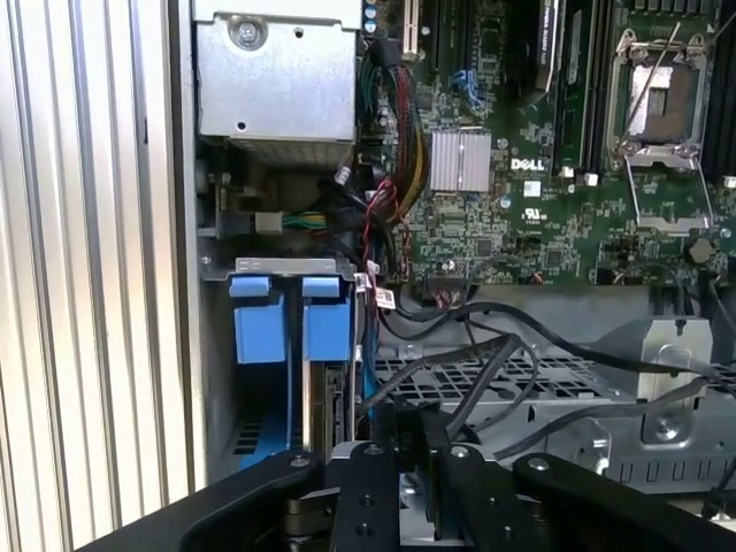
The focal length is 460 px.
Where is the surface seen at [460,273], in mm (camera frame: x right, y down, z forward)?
(72, -7, 353)

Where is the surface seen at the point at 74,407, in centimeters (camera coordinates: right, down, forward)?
(-22.6, 9.7, 34.7)

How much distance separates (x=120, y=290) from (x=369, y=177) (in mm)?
205

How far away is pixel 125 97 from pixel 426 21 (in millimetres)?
221

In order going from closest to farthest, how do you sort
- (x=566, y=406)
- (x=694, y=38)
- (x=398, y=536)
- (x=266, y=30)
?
(x=398, y=536) < (x=266, y=30) < (x=566, y=406) < (x=694, y=38)

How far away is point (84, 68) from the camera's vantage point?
0.32m

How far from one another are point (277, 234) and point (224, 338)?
2.59 inches

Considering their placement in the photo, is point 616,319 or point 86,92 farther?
point 616,319

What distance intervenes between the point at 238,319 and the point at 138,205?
18.7 centimetres

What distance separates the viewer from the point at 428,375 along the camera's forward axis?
1.097 ft

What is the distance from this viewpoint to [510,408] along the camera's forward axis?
0.940 feet

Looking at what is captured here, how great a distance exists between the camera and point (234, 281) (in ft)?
0.65

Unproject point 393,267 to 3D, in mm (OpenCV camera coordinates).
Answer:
(17, -9, 284)

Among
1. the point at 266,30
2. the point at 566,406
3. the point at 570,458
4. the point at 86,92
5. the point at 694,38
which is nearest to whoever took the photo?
the point at 266,30

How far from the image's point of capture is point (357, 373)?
26.6 cm

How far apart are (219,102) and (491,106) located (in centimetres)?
22.4

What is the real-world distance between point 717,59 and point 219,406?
0.44 metres

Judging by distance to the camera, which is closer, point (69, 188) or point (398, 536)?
point (398, 536)

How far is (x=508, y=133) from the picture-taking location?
341mm

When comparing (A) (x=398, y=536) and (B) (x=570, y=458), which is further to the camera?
(B) (x=570, y=458)

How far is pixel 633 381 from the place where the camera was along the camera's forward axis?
0.977 feet

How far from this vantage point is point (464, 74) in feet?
1.04

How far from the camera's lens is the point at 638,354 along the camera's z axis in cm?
29.5
